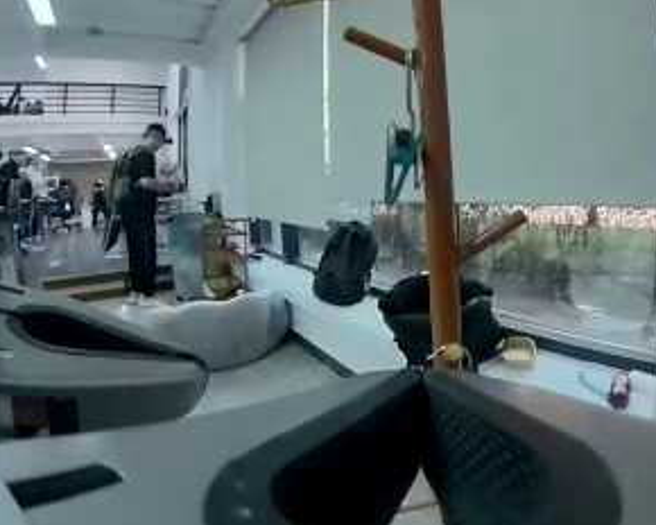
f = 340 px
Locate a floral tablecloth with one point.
I can't see the floral tablecloth here.
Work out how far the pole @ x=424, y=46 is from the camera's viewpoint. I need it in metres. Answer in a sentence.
By my estimate, the pole @ x=424, y=46 is 0.30 m from the camera.
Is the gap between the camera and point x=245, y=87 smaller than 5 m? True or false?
True
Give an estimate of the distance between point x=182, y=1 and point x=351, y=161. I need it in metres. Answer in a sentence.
In the real scene, point x=182, y=1 and point x=351, y=161 are separated by 2.98 m, point to point.
